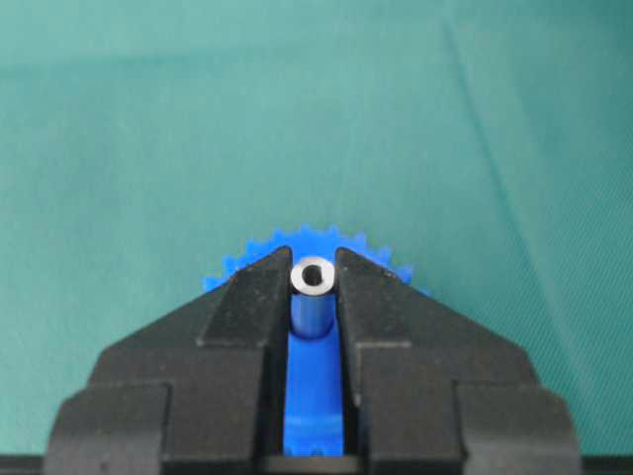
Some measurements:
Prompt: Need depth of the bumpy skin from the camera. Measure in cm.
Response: bumpy skin not visible

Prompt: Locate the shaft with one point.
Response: (314, 276)

